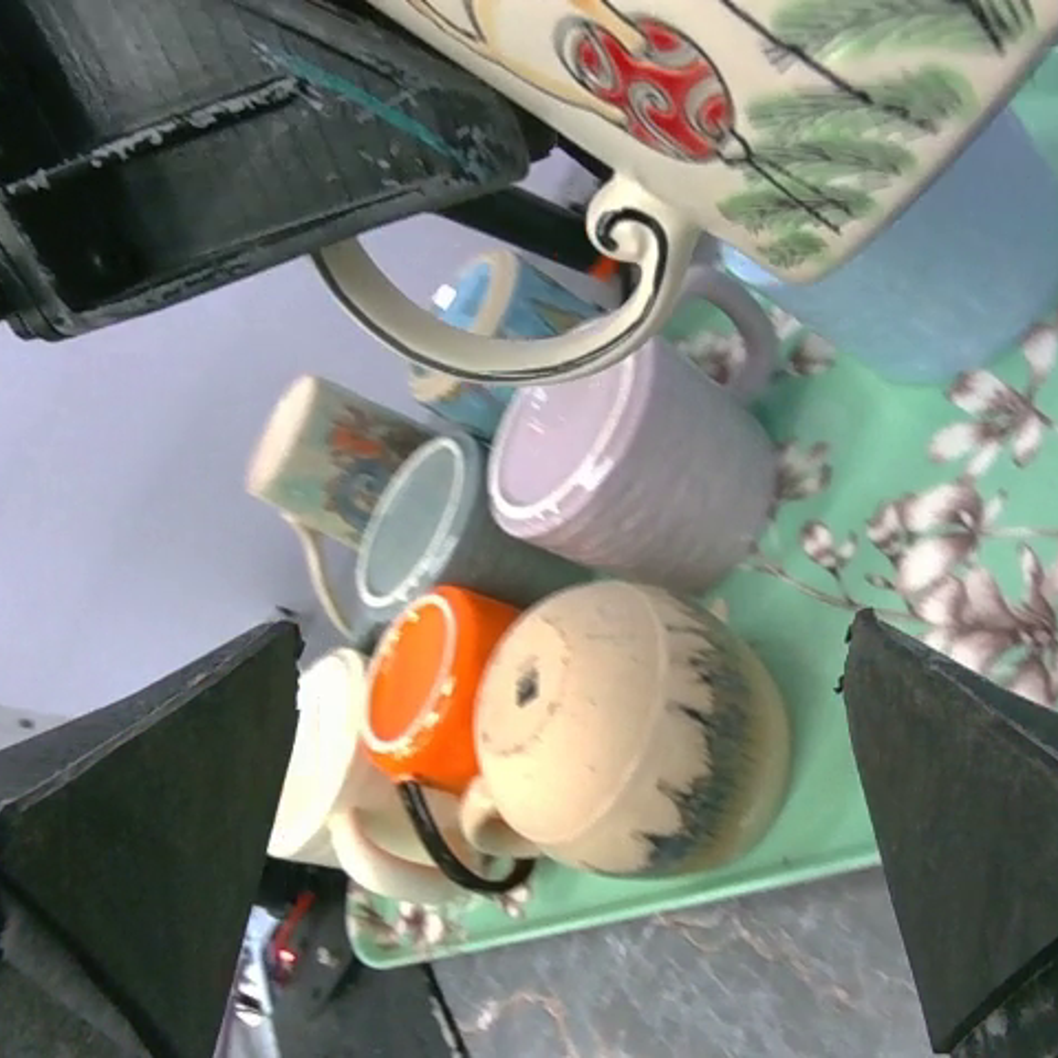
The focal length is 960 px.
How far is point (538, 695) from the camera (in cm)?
30.8
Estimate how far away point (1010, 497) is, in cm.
31.0
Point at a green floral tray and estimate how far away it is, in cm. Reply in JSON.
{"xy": [1048, 505], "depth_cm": 29.8}
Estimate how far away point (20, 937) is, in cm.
7.5
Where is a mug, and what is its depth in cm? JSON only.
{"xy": [333, 450], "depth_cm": 50.4}
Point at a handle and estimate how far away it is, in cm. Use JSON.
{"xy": [644, 232], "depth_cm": 15.0}
